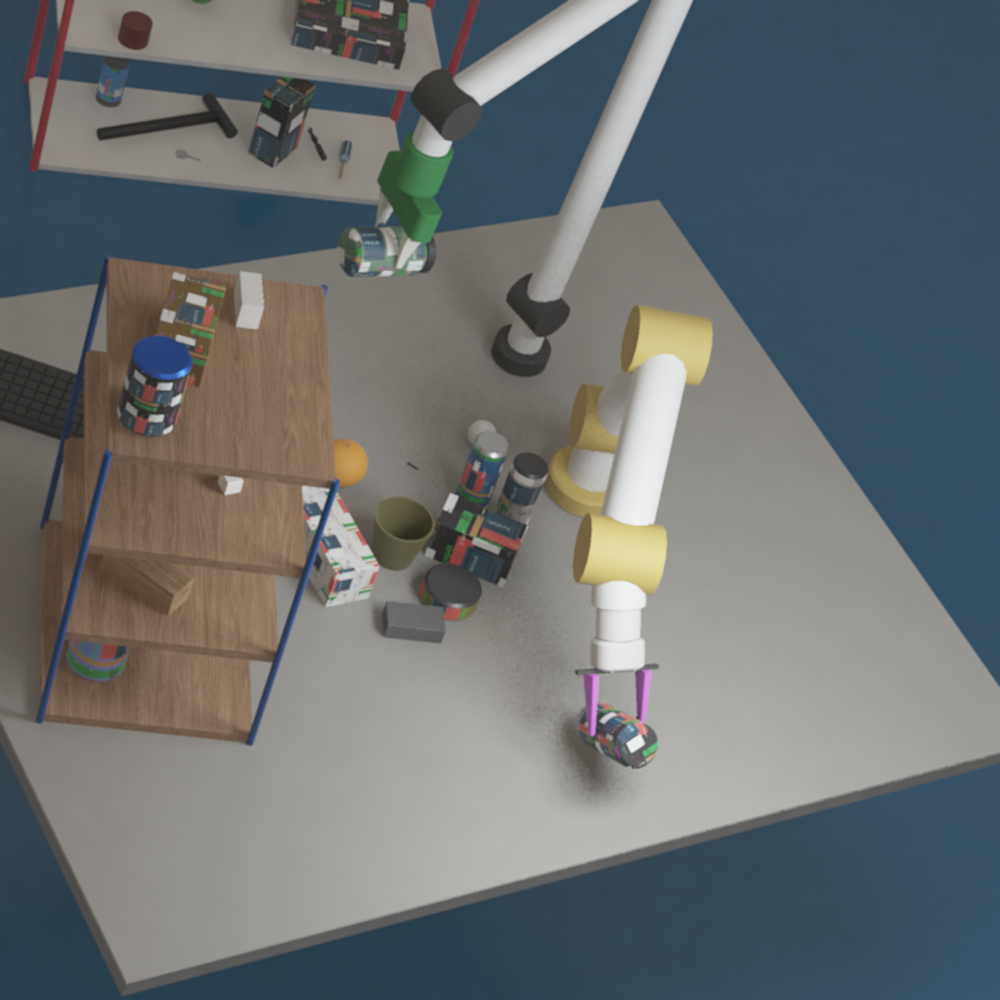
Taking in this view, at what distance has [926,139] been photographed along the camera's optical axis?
715.4 cm

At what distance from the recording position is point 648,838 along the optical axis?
451.9cm

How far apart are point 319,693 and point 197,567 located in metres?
0.28

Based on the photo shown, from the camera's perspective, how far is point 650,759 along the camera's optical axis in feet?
14.64

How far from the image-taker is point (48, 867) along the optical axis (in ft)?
17.11

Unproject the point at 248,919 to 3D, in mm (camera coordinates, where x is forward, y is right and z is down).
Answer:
(4248, -325, 541)

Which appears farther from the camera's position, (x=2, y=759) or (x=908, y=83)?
(x=908, y=83)

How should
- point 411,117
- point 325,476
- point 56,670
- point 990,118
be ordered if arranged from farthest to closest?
1. point 990,118
2. point 411,117
3. point 56,670
4. point 325,476

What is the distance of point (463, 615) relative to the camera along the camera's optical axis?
469.6 cm

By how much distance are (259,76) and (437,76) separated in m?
2.27

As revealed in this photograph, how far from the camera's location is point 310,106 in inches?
262.97

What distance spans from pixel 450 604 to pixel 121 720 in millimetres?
537

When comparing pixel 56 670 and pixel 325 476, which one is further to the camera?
pixel 56 670

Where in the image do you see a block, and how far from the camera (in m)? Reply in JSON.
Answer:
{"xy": [248, 300], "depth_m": 4.212}

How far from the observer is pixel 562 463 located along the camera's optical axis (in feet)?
16.18

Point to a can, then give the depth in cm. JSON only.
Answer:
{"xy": [483, 468], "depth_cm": 478.1}

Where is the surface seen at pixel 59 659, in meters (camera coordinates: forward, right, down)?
(4.442, -0.594, 0.215)

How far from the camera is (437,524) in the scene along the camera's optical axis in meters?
4.73

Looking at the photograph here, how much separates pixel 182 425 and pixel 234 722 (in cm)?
53.6
